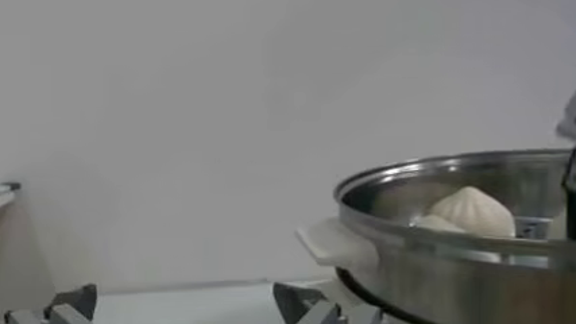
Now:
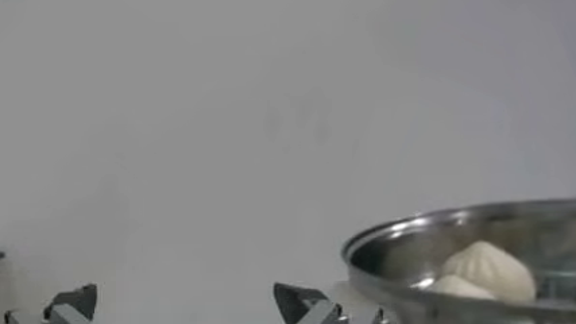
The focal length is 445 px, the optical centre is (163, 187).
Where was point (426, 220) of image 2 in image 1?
[419, 166]
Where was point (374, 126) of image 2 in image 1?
[384, 72]
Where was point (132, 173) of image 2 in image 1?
[143, 111]
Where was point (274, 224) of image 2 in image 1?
[278, 166]
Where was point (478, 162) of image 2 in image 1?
[485, 113]
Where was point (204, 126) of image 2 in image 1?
[215, 67]
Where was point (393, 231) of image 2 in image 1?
[385, 175]
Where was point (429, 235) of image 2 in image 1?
[420, 180]
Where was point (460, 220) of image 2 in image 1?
[452, 167]
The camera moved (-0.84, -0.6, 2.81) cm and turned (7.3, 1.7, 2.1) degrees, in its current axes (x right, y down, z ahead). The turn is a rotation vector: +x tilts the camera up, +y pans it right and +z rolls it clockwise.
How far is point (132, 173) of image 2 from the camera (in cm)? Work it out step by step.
In image 1: (143, 111)
Lens distortion: small
With the camera's turn undone = (143, 111) rotated by (-7.3, -1.7, -2.1) degrees = (128, 169)
Parallax in x = 128 - 132 = -4 px, too small to triangulate
Depth: about 69.7 cm
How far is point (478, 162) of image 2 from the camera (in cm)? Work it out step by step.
In image 1: (485, 113)
Lens distortion: small
With the camera's turn undone = (485, 113) rotated by (-7.3, -1.7, -2.1) degrees = (459, 160)
Parallax in x = 459 - 478 = -19 px
Pixels from centre = 459 - 163 = 296 px
Depth = (focal length * move right - pixels from centre * move ahead) / parallax = (445 * (-0.84) - 296 * 2.81) / (-19) = (-373.8 - 831.76) / (-19) = -1205.56 / (-19) = 63.5 cm
